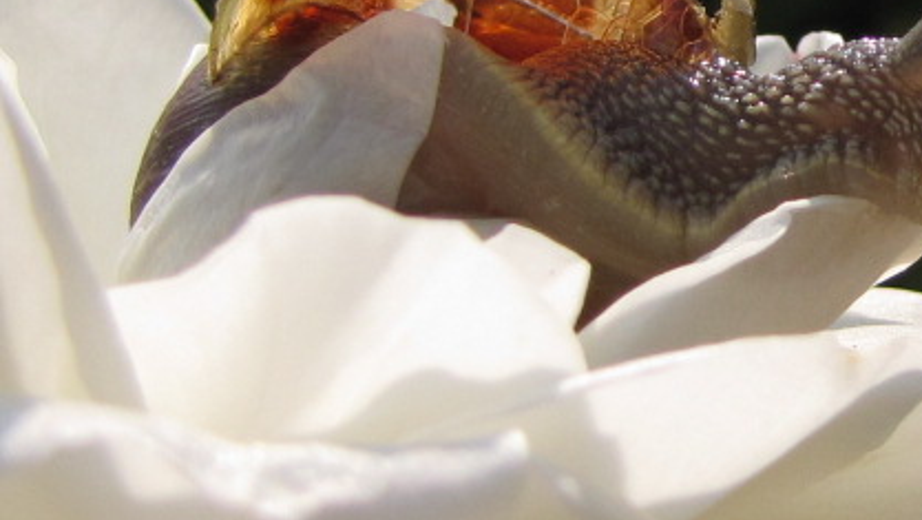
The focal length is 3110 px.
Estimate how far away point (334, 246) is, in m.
0.11
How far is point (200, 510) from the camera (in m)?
0.11
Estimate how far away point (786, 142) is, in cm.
15.4
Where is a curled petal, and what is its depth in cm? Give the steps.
Pixel: (352, 326)
Endpoints: (127, 339), (573, 313)
Apparent size = √((573 - 127)² + (339 - 313)²) = 447 px
Real size ≈ 1.6 cm
Depth = focal length × real size / apparent size = 3110 × 1.6 / 447 = 11.1 cm
